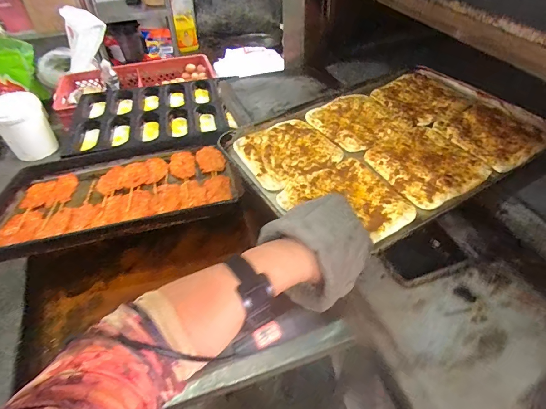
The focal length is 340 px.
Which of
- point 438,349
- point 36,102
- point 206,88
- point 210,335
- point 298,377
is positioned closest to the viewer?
point 210,335

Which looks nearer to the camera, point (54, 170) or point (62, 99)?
point (54, 170)

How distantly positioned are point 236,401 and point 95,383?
1.055 meters

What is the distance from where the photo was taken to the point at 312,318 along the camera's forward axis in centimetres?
64.4

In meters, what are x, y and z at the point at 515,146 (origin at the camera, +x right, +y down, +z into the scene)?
(0.467, -0.112, 0.668)

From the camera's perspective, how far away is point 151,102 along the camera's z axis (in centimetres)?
131.5

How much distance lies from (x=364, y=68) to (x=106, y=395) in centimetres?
98.8

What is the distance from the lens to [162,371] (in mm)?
306

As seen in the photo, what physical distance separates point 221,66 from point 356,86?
98.3cm

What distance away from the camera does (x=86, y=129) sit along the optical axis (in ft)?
3.784

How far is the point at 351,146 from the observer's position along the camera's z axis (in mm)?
695

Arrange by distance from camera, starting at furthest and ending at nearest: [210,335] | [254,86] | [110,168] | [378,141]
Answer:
[110,168], [254,86], [378,141], [210,335]

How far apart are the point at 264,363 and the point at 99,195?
0.608 meters

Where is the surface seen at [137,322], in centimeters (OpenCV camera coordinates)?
(-12.3, 10.7, 30.9)

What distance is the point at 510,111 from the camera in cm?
76.1

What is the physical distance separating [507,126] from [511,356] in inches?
19.56

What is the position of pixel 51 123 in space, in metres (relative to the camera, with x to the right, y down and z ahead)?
(-1.596, -0.583, 2.437)

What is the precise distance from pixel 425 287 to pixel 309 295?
193mm

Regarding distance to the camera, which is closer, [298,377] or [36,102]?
[298,377]

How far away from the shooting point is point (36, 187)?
3.096 feet

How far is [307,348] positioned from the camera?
2.090 ft

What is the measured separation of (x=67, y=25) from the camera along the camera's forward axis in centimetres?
220.6

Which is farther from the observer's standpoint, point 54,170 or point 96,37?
point 96,37
